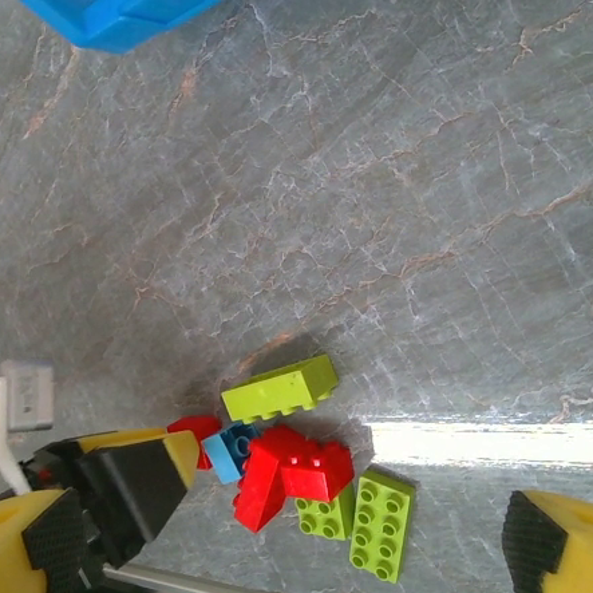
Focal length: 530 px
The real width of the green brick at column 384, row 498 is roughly 2.9 centimeters.
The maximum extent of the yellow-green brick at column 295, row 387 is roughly 6.9 centimeters.
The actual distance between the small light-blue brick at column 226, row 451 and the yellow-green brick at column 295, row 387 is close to 7.4 centimeters.
